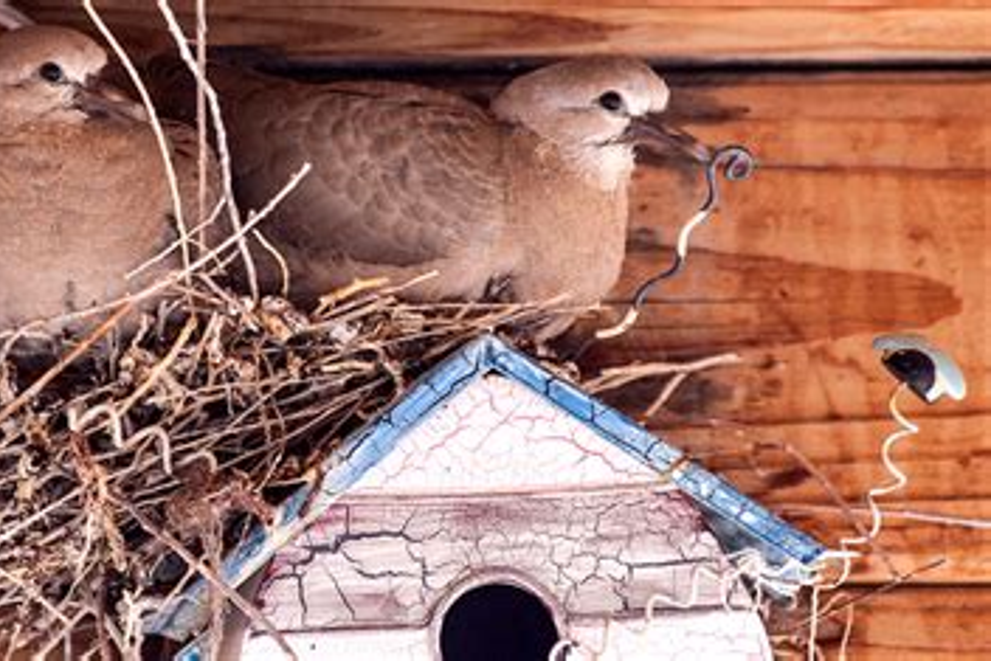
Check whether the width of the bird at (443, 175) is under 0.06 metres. no
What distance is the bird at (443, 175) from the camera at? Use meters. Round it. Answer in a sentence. I'd say 1.3 metres.
